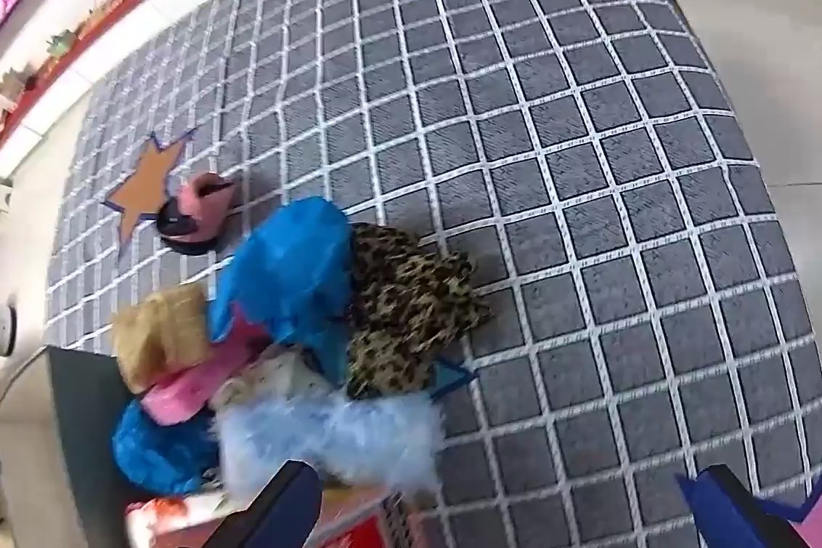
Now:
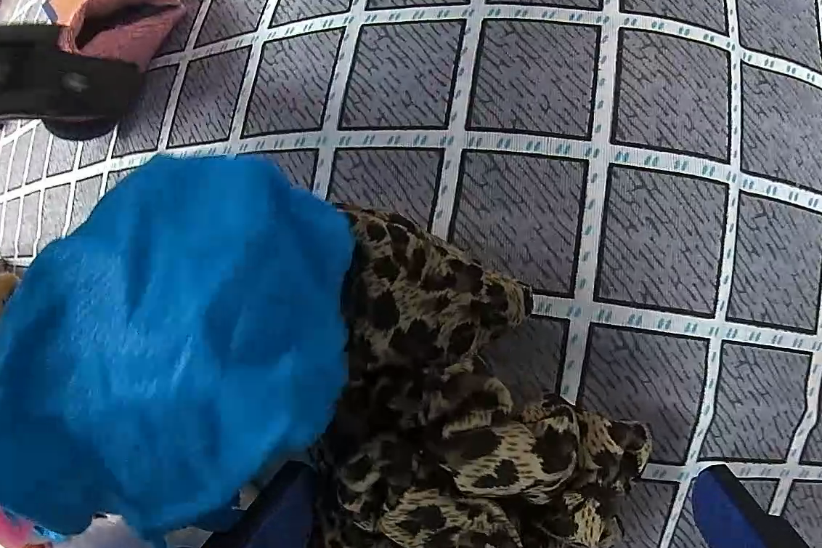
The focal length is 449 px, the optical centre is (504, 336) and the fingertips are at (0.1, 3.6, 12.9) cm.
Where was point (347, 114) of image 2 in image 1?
[337, 204]
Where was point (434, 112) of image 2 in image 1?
[369, 193]
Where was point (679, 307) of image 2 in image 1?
[476, 217]
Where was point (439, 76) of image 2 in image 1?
[366, 180]
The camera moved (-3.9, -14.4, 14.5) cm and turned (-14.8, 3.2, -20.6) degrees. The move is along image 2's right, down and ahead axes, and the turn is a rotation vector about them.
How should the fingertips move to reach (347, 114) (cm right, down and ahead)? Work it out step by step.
In image 1: (337, 204)
Lens distortion: too large to triangulate
Depth ≈ 11.8 cm
Right of the camera ≈ -4.7 cm
Down from the camera ≈ -6.7 cm
Offset = (right, down, depth) - fingertips = (-4.7, -6.7, 11.8) - (0.1, 3.6, 12.9) = (-4.8, -10.3, -1.1) cm
Between the fingers? no
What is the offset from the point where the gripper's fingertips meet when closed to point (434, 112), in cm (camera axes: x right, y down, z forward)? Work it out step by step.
In image 1: (369, 193)
Lens distortion: too large to triangulate
Depth ≈ 11.6 cm
Right of the camera ≈ -2.0 cm
Down from the camera ≈ -6.4 cm
Offset = (right, down, depth) - fingertips = (-2.0, -6.4, 11.6) - (0.1, 3.6, 12.9) = (-2.1, -10.0, -1.3) cm
Between the fingers? no
